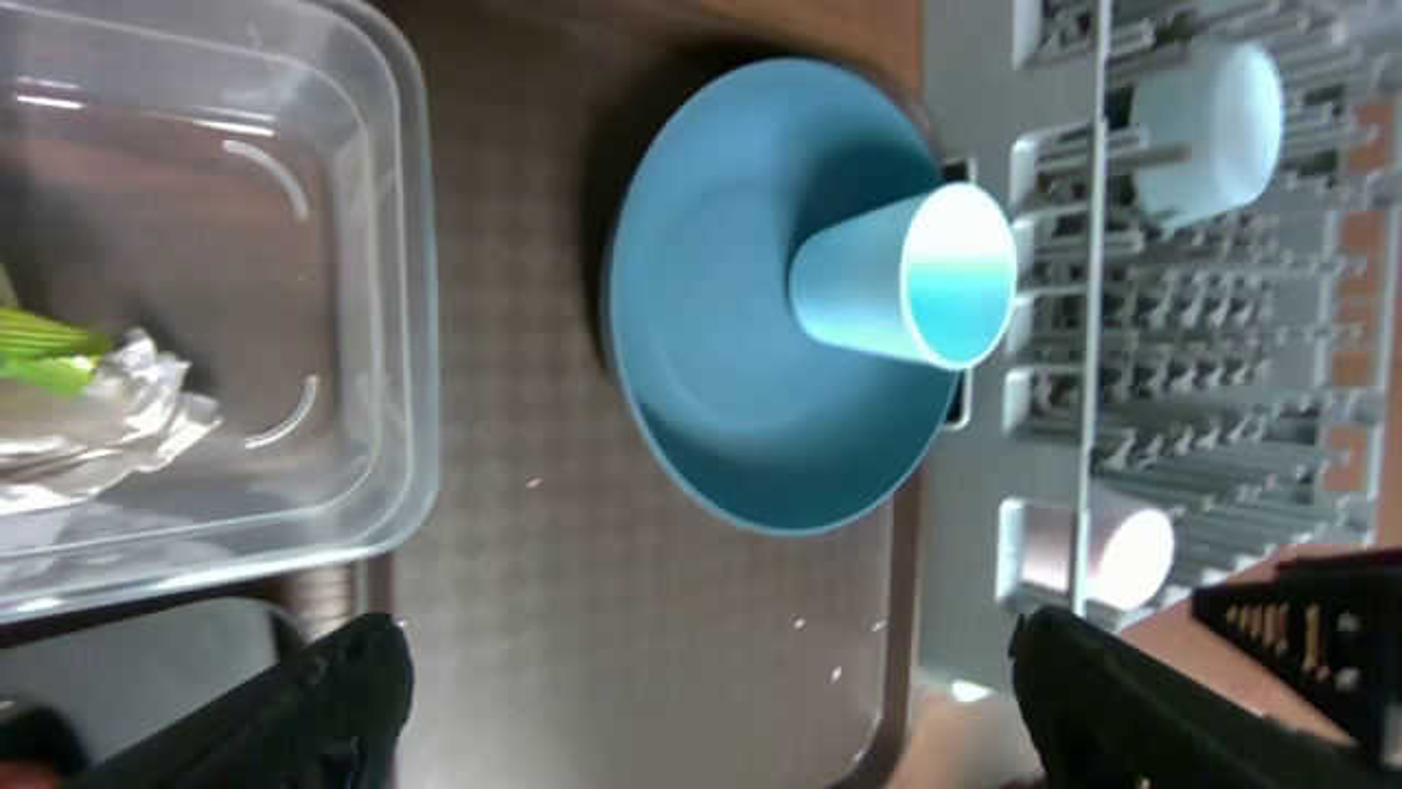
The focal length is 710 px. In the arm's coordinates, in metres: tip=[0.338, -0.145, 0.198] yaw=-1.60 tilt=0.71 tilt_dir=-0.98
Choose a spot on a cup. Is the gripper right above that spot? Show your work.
Cup: pixel (903, 277)
Where the gripper would land: (386, 453)
Gap right in the image ≈ 0.174 m
Gap up in the image ≈ 0.069 m
Image right, in the arm's axes = (cos(yaw), sin(yaw)) = (cos(-1.60), sin(-1.60)) = (-0.029, -1.000)
Image up, in the arm's axes = (-sin(yaw), cos(yaw)) = (1.000, -0.029)
Move = gap right × image right + gap up × image up = 0.174 × (-0.029, -1.000) + 0.069 × (1.000, -0.029) = (0.064, -0.176) m
Target = tip + move = (0.338, -0.145) + (0.064, -0.176) = (0.402, -0.321) m
Distance to move = √(0.064² + (-0.176)²) = 0.187 m
Lined up (within 0.02 m)? 0.187 ≥ 0.02, so no
